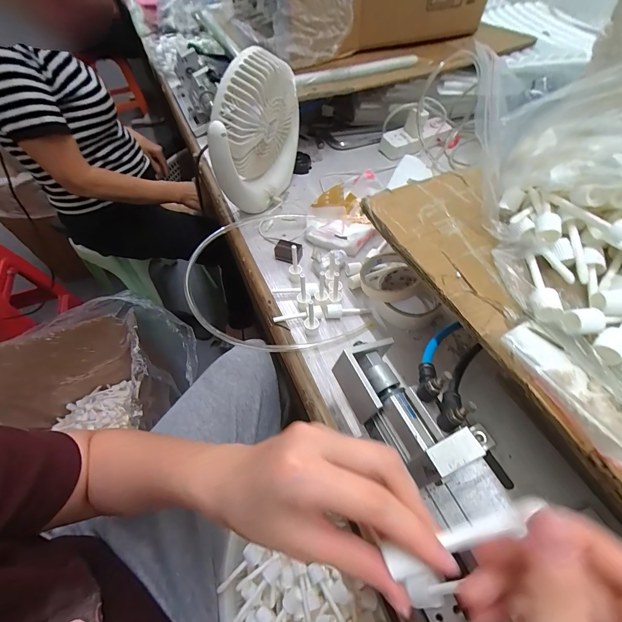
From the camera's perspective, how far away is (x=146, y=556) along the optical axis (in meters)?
0.345

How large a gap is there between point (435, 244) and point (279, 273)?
0.253 m

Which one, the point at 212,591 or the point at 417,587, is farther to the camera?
the point at 212,591

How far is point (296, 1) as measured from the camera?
1.705 feet

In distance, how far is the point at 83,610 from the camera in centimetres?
22.2

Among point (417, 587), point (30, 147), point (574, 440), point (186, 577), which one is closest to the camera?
point (574, 440)

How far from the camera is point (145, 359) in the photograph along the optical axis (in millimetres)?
685

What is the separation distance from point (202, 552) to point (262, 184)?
0.533 m

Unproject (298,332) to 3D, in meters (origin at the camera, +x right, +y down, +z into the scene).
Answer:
(-0.017, 0.029, 0.416)

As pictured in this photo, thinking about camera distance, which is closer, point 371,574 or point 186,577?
point 371,574

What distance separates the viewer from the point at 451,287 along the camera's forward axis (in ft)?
0.886

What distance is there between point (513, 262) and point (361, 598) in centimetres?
44.8

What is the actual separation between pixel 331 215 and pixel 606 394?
41.3 cm

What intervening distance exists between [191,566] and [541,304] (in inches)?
17.69

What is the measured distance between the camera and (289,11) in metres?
0.533

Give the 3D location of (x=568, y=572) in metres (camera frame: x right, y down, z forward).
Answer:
(0.101, 0.103, 0.121)

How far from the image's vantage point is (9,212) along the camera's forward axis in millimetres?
1081

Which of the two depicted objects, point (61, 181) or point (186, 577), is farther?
point (61, 181)

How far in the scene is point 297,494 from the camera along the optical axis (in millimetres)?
149

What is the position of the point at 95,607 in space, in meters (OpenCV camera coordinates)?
(-0.160, 0.220, 0.229)

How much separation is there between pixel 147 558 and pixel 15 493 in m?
0.202

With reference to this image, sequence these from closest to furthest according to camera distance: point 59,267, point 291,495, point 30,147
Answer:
point 291,495 → point 30,147 → point 59,267

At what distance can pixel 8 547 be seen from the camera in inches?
7.77
